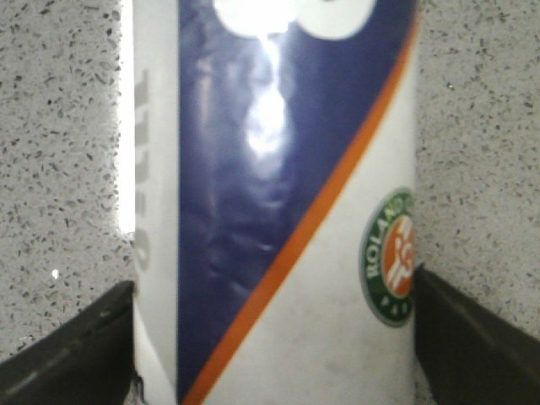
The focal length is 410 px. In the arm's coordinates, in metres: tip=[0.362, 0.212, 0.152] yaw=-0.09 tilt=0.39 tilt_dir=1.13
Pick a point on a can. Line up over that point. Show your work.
Can: pixel (274, 105)
Where the gripper would land: (275, 305)
Error right in the image ≈ -0.005 m
Error up in the image ≈ 0.048 m
Image right, in the arm's axes = (cos(yaw), sin(yaw)) = (cos(-0.09), sin(-0.09)) = (0.996, -0.090)
Image up, in the arm's axes = (-sin(yaw), cos(yaw)) = (0.090, 0.996)
Move = error right × image right + error up × image up = -0.005 × (0.996, -0.090) + 0.048 × (0.090, 0.996) = (-0.001, 0.048) m
Goal = tip + move = (0.362, 0.212) + (-0.001, 0.048) = (0.361, 0.260) m
Distance to move = √((-0.001)² + 0.048²) = 0.048 m
Lined up already (within 0.02 m)? 0.048 ≥ 0.02, so no
